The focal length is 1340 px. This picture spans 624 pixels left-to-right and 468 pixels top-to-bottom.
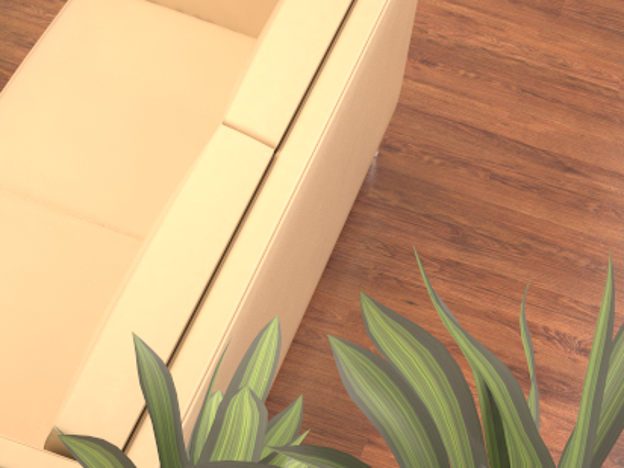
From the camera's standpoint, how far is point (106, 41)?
3.49 m

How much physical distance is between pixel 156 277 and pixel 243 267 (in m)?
0.18

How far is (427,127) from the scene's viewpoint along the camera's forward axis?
402cm

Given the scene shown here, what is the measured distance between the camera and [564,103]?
4.15 metres

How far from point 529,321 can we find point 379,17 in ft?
3.16

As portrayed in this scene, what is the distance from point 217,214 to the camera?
2.61 meters

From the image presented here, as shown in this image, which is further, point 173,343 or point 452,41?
point 452,41

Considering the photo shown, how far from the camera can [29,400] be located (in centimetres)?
278

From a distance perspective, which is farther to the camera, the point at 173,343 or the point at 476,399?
the point at 476,399

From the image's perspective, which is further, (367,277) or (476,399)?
(367,277)

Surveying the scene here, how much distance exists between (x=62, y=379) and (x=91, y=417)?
1.86 ft

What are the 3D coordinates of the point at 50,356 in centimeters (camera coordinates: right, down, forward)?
(-55, 26, 286)

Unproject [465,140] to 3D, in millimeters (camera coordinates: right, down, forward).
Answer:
(456, -274, 4008)

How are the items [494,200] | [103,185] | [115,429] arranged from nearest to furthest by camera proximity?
[115,429], [103,185], [494,200]

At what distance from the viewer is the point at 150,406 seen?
63.2 inches

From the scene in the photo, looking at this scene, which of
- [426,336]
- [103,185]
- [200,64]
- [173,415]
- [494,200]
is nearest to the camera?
[426,336]

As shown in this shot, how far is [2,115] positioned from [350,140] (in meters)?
0.84

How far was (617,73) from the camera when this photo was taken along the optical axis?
4.27m

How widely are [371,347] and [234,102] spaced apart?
92cm

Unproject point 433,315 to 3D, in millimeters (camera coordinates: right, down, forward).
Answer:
(325, 217, 3557)

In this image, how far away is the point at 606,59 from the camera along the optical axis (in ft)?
14.1

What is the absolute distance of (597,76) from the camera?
4250 millimetres

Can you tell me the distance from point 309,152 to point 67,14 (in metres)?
1.06
